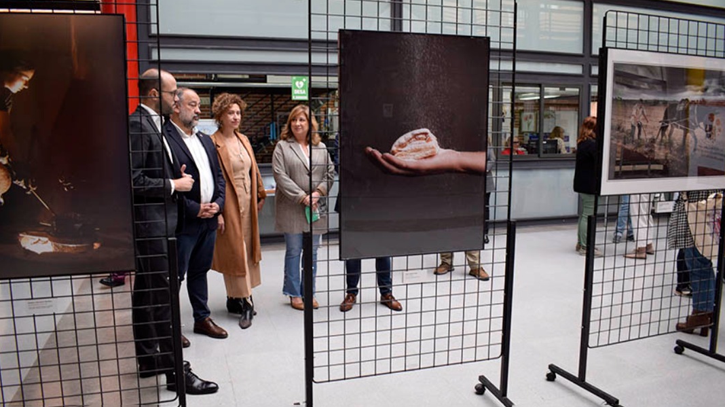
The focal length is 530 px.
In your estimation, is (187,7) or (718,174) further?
(187,7)

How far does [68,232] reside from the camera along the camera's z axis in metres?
1.78

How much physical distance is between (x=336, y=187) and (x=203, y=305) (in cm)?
233

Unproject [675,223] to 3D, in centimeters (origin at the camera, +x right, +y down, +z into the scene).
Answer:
(192, 12, 328)

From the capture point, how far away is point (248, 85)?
5.87 meters

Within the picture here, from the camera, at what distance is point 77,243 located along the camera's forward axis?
180 cm

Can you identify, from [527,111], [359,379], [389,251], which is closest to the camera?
[389,251]

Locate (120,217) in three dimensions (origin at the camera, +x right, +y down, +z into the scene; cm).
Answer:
(-83, 5, 182)

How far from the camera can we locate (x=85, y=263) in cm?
181

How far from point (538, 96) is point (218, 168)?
5068 millimetres

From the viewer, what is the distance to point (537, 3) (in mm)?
6875

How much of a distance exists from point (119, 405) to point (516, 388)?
198 cm

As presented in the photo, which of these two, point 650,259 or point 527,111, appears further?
point 527,111

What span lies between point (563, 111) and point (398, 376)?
17.9ft

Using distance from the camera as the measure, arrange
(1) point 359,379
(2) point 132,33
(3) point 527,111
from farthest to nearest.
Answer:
(3) point 527,111 > (2) point 132,33 > (1) point 359,379

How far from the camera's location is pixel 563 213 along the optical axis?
7.35m

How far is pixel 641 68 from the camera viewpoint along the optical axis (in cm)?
259

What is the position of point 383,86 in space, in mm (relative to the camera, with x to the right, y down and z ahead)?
(85, -464, 2122)

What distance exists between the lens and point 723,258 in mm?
3085

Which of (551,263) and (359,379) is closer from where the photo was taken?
(359,379)

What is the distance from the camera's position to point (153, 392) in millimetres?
2721

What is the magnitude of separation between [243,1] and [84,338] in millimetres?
3838

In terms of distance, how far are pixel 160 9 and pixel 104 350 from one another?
365 centimetres
